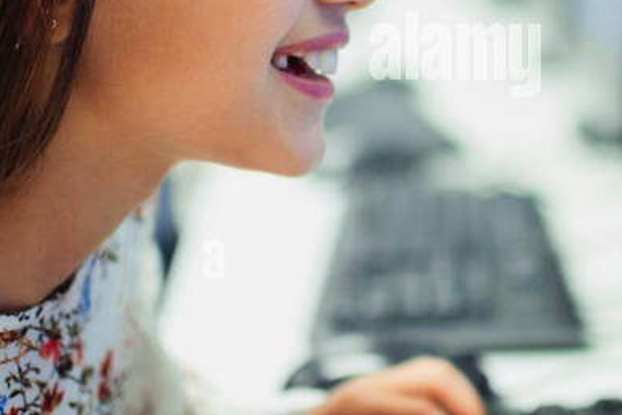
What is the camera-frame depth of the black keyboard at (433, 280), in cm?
134.1
